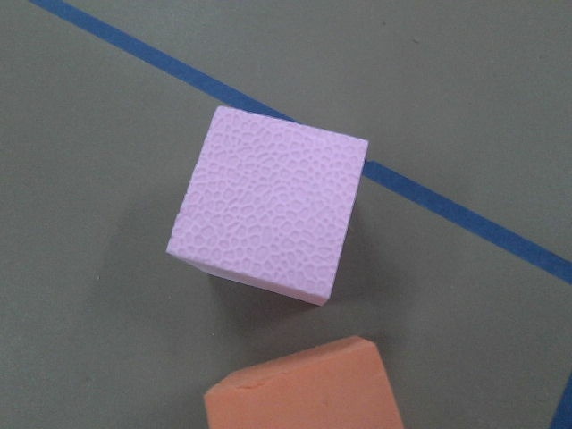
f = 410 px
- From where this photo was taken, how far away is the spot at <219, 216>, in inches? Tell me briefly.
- From the viewpoint of this photo, the spot at <219, 216> is 5.8 inches away.
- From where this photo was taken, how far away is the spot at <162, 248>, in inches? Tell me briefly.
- From the viewpoint of this photo, the spot at <162, 248> is 8.3 inches away.
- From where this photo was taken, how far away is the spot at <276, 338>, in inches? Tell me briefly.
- From the viewpoint of this photo, the spot at <276, 338> is 7.8 inches away.
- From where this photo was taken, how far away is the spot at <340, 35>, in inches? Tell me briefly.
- From the viewpoint of this photo, the spot at <340, 35> is 9.2 inches away.
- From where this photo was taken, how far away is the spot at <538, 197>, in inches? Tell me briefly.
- From the viewpoint of this photo, the spot at <538, 197> is 8.2 inches away.
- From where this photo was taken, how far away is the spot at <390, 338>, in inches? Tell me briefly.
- From the viewpoint of this photo, the spot at <390, 338> is 7.7 inches away.
